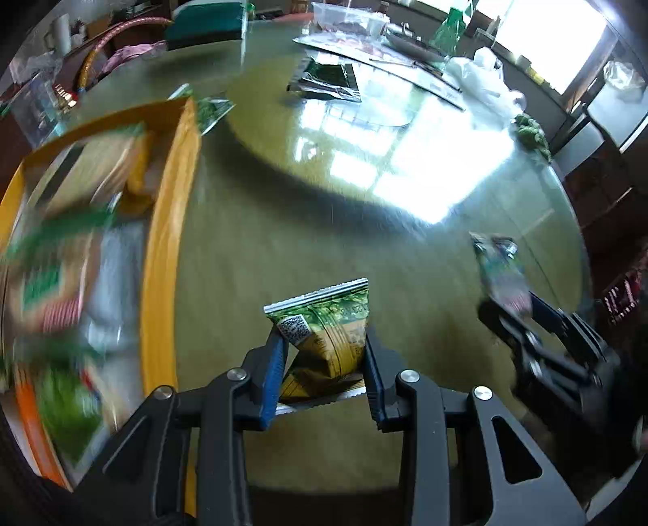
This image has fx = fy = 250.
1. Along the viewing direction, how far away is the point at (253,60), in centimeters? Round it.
Somewhere near 26 cm.
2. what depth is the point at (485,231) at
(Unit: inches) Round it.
Close to 9 in.
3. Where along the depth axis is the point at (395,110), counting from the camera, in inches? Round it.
It's 10 in away.
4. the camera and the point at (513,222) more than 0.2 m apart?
yes
